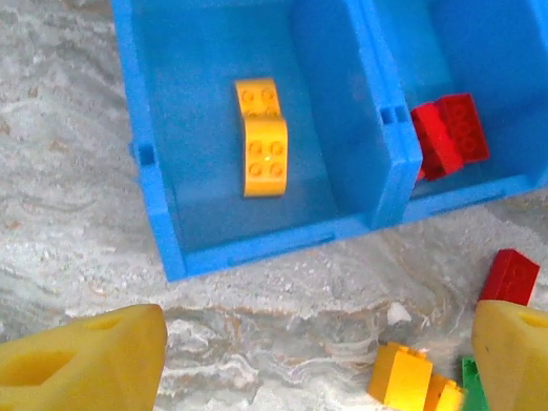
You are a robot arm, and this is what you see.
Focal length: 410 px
Looking at the image, the blue bin seen at [220, 1] is positioned relative to the smooth yellow-orange brick seen at [401, 374] in this vertical direction: up.
Carrying the studded yellow-orange brick seen at [266, 164] to the smooth yellow-orange brick seen at [401, 374] means a horizontal move to the right in the frame.
The answer for where the blue bin seen at [220, 1] is vertically in the image relative to the studded yellow-orange brick seen at [266, 164] is up.
